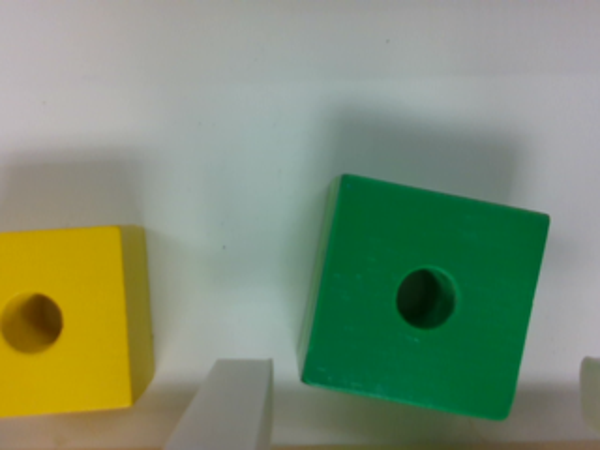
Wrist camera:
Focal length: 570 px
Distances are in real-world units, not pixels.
the spot at (59, 336) → the spot at (537, 68) length	172 mm
measured depth of the spot at (525, 385)	194 mm
the spot at (555, 419) depth	194 mm
